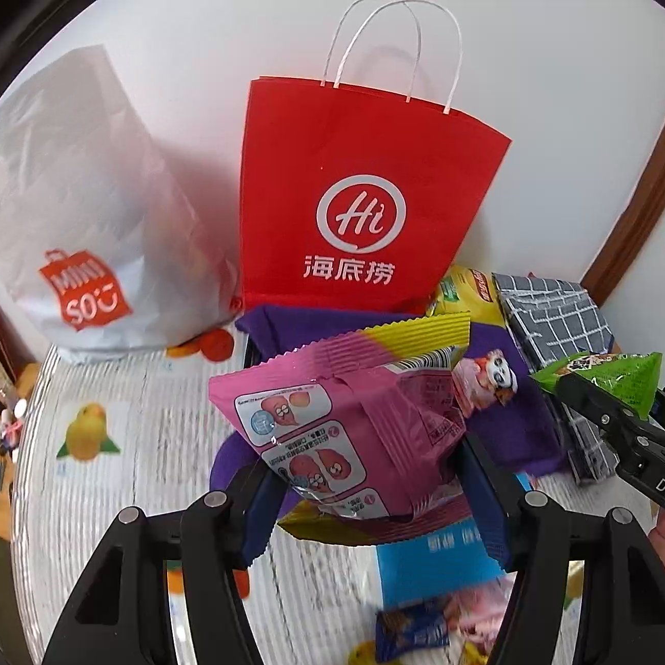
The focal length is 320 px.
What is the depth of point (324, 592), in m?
0.199
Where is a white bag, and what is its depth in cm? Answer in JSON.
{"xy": [111, 283], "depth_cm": 19.9}
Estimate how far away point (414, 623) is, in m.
0.180
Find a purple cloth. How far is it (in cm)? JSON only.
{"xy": [518, 436], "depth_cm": 33.5}
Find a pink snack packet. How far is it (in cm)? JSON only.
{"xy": [361, 426], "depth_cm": 8.7}
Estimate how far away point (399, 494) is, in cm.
8.9
